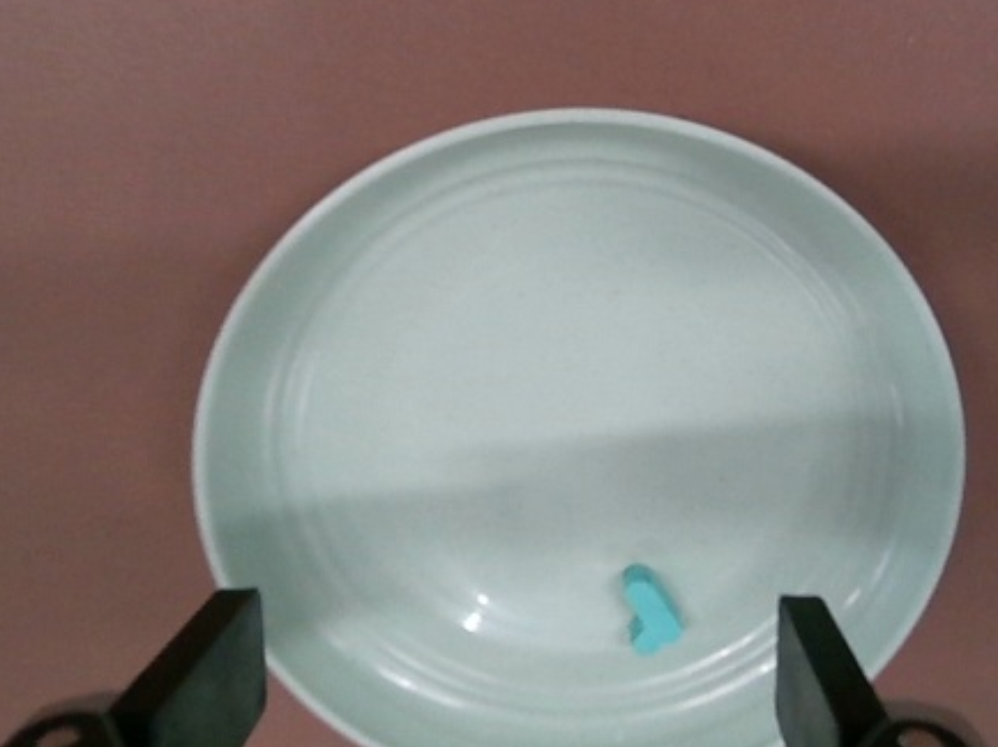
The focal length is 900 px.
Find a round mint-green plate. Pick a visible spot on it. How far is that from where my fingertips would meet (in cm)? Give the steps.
Where the fingertips would meet: pixel (527, 616), depth ≈ 16.4 cm
Round mint-green plate: pixel (372, 335), depth ≈ 23.8 cm
Forward = object depth - fingertip depth = 23.8 - 16.4 = 7.4 cm
Right of the fingertips ≈ -4.6 cm
Down from the fingertips ≈ -4.8 cm
Straight-line distance = √(forward² + right² + down²) = √(7.4² + (-4.6)² + (-4.8)²) = 9.9 cm
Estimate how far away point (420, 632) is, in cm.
26.2
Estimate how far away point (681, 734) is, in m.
0.263
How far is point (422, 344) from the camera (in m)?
0.240
